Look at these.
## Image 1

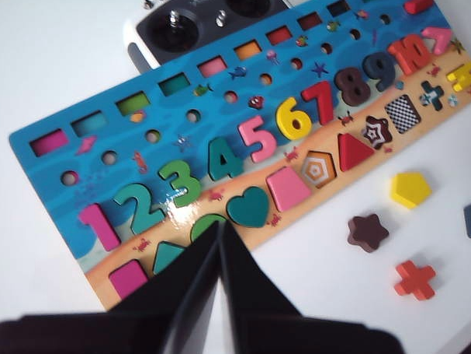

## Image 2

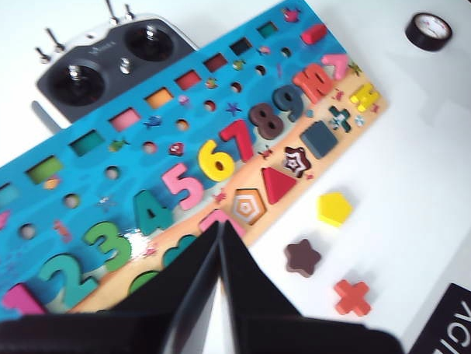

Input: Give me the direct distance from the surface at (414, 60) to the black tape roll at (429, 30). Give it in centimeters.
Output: 7.0 cm.
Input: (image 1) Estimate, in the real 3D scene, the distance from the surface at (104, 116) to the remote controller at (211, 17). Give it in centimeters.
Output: 14.9 cm.
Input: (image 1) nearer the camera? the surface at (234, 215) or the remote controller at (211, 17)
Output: The surface at (234, 215).
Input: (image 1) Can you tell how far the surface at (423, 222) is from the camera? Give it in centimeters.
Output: 32.5 cm.
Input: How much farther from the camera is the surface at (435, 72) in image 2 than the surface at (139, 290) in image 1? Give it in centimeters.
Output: 39.2 cm.
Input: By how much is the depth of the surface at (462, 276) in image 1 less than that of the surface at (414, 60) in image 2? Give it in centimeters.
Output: 18.2 cm.
